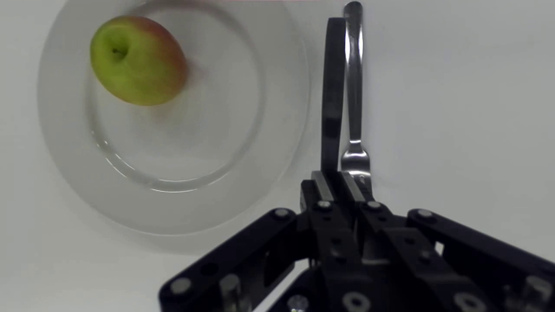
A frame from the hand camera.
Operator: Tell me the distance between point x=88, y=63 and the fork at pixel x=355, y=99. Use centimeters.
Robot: 25.2 centimeters
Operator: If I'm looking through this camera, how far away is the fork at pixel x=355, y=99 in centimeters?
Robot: 25.9 centimeters
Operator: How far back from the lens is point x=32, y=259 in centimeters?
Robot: 31.4 centimeters
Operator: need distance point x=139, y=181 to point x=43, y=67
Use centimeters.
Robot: 13.9 centimeters
